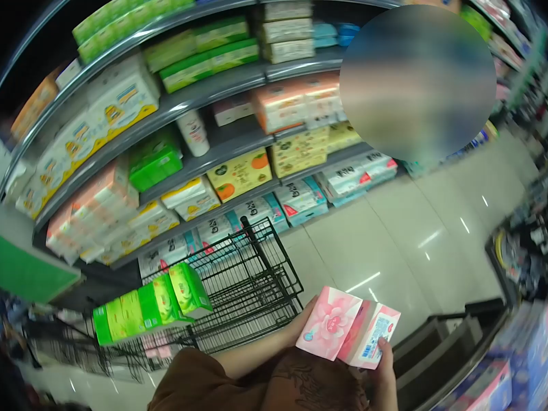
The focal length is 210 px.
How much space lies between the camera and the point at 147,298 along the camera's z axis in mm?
551

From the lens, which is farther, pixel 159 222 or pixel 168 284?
pixel 159 222

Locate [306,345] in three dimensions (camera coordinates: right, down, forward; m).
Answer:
(0.058, 0.266, 0.332)

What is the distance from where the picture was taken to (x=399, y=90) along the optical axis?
1.459m

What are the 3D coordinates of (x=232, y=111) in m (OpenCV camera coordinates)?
(-0.192, -0.432, 0.883)

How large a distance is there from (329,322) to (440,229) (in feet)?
7.464

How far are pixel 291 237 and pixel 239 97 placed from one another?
3.349 feet

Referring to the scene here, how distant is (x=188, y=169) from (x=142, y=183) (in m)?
0.203

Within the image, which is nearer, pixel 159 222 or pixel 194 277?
pixel 194 277

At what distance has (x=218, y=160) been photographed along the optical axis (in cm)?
84.8

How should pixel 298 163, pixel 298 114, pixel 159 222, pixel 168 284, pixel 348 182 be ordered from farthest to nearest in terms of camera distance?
pixel 348 182 → pixel 298 163 → pixel 159 222 → pixel 298 114 → pixel 168 284

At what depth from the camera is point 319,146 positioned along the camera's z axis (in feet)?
3.436

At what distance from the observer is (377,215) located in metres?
1.766

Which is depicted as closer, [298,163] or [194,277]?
[194,277]

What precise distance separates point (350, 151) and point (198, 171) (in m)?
1.091

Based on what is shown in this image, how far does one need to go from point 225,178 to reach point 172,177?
26.1cm

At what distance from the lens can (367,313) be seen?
0.358 metres

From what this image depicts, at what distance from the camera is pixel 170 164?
732 millimetres

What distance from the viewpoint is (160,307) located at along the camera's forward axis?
504 millimetres

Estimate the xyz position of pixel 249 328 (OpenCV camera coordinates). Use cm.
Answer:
(-15.5, 72.7, 109.0)

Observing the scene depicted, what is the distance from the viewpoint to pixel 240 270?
924 mm

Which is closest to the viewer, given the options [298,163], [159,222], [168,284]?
[168,284]

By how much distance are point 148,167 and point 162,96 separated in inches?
10.33
